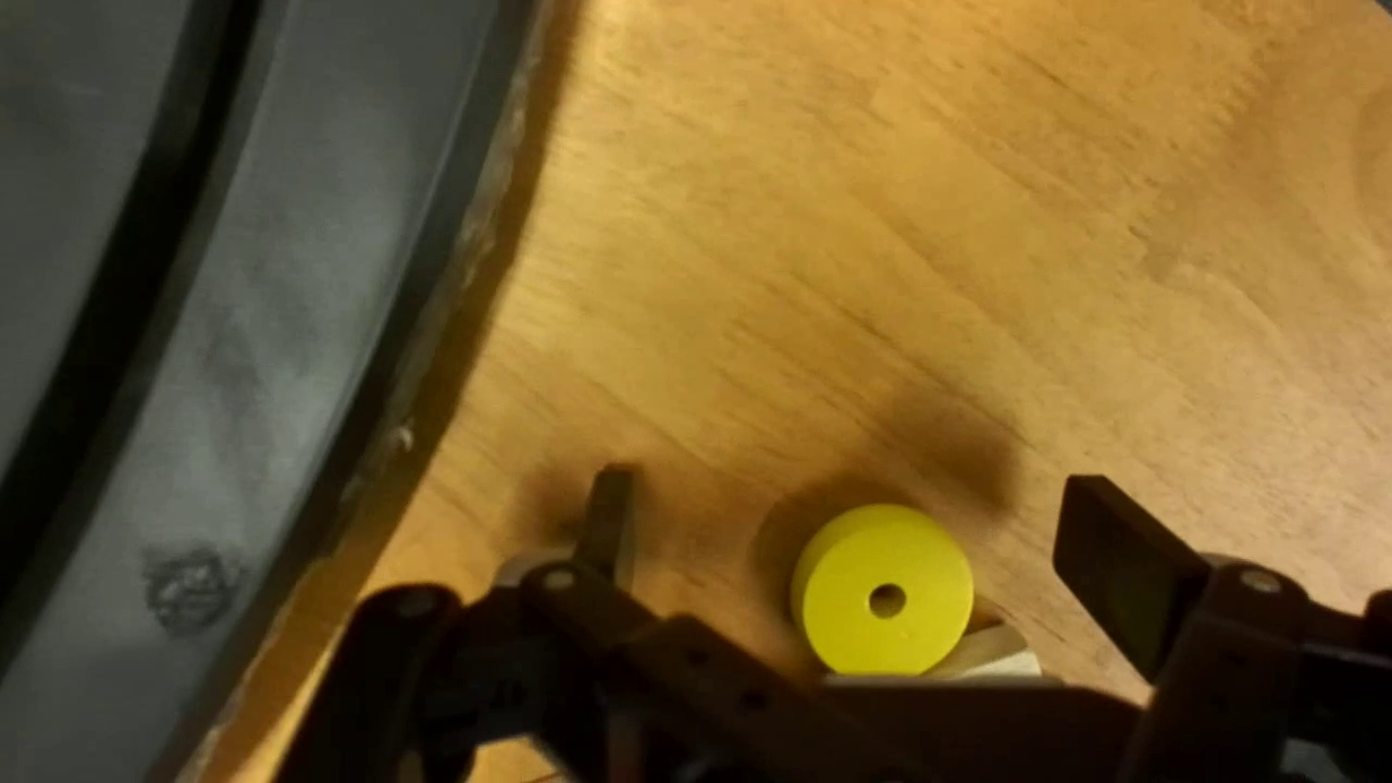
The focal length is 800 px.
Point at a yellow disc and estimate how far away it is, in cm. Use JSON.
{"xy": [854, 603], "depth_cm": 16.2}
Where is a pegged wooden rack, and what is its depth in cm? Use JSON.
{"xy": [991, 654], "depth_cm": 16.9}
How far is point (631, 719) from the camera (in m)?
0.093
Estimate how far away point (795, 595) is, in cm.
16.7
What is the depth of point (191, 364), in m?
0.113
